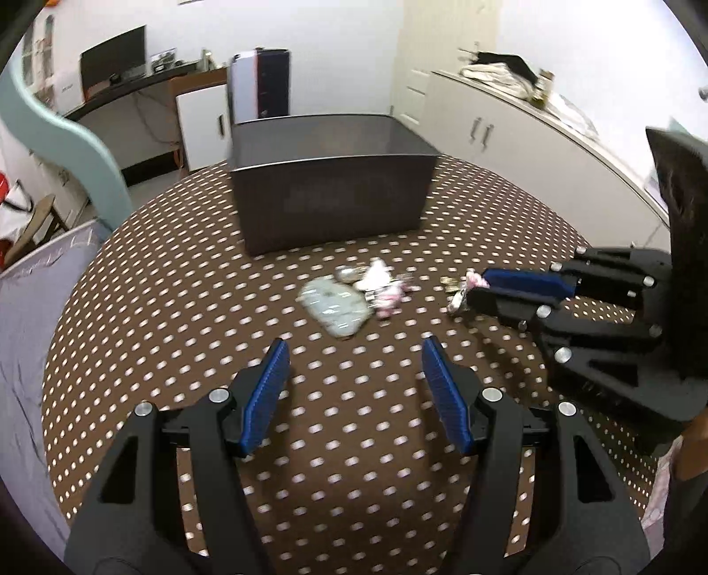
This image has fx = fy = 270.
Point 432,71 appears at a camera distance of ninety-nine centimetres.
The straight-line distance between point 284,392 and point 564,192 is ninety-six centimetres.
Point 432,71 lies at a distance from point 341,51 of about one hundred five centimetres.
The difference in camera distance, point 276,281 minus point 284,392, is five centimetres.
